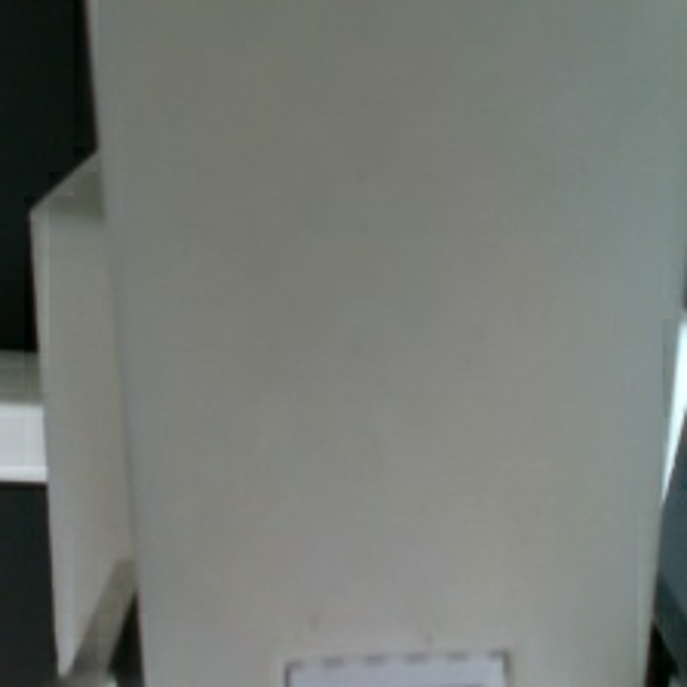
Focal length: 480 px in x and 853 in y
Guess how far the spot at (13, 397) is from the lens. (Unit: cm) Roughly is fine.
About 20 cm.
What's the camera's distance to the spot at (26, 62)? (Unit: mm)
About 195 mm.
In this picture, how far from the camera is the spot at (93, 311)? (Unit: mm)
About 110 mm.
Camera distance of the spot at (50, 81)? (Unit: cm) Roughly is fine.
About 20 cm.
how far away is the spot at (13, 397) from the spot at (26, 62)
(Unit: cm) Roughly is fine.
About 8 cm.
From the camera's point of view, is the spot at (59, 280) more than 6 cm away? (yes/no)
Yes.
